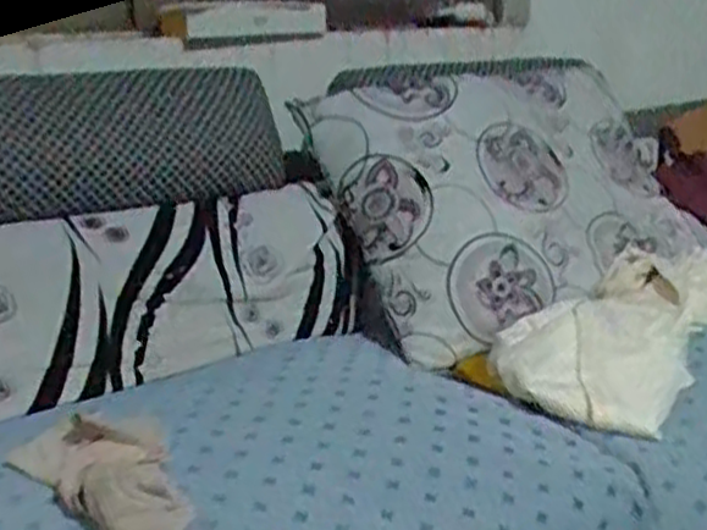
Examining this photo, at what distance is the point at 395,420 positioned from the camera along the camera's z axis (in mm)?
1136

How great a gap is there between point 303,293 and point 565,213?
1.607 ft

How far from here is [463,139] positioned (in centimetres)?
157.4

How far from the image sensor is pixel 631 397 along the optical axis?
124.7 centimetres

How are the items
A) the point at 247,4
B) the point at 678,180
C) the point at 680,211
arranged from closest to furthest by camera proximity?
the point at 247,4, the point at 680,211, the point at 678,180

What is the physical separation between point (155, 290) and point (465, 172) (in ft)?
1.938

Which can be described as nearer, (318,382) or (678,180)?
(318,382)

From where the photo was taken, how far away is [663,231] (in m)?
1.636

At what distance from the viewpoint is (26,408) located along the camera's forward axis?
120.4 cm

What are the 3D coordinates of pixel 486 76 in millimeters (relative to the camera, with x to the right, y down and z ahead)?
(247, -351, 1625)

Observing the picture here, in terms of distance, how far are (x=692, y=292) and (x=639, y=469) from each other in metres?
0.438

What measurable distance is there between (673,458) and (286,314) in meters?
0.634

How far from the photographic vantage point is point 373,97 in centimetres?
156.4

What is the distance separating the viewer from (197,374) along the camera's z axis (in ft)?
4.256

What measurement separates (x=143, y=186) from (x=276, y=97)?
0.603 meters

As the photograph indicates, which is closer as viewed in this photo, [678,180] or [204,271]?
[204,271]

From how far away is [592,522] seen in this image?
42.40 inches

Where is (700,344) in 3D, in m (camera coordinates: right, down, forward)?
(0.538, 0.124, 1.351)

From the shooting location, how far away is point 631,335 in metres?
1.313

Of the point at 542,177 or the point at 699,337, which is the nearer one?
the point at 699,337

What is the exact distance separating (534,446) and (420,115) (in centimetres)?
66.3

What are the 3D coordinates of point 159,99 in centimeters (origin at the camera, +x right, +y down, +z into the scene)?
(-26.3, -22.4, 119.4)

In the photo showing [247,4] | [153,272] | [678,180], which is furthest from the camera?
[678,180]
